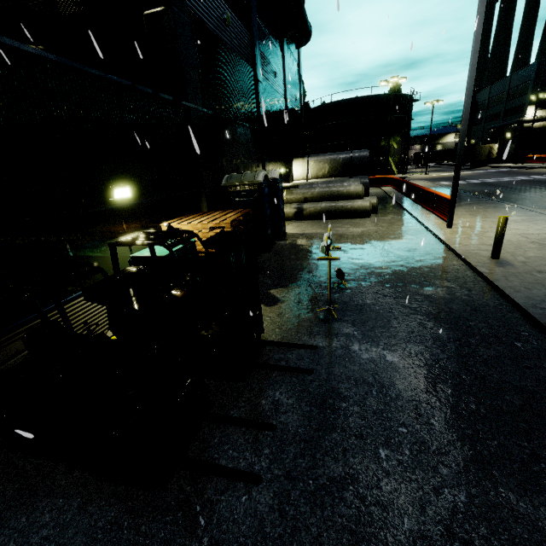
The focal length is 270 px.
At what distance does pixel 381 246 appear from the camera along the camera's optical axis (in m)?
10.1

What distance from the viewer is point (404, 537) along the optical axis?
2363mm

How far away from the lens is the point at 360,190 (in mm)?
15391

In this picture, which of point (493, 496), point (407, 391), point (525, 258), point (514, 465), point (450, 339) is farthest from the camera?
point (525, 258)

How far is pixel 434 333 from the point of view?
501cm

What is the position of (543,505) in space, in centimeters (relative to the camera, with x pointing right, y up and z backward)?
(246, -212, -249)

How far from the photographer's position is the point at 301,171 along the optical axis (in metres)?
20.8

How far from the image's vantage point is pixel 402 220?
13953 mm

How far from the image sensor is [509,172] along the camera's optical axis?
115 feet

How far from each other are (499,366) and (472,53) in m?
10.6

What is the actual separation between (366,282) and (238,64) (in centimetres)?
1209

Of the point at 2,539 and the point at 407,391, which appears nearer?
the point at 2,539

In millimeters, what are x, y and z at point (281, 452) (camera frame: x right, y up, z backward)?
(104, -2080, -3162)

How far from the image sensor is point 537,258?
7.50 m

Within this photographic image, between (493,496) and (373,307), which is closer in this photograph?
(493,496)

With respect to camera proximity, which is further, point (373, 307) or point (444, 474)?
point (373, 307)

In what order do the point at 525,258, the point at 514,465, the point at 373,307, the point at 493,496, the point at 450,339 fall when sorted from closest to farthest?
the point at 493,496, the point at 514,465, the point at 450,339, the point at 373,307, the point at 525,258

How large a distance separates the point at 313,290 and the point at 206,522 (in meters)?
5.21

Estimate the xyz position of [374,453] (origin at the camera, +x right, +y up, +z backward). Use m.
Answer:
(1.14, -2.02, -3.06)

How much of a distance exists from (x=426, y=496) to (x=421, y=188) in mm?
17136

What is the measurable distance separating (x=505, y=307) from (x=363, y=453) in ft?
15.5

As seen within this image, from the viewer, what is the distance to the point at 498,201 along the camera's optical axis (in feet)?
51.3

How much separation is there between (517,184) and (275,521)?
31678mm
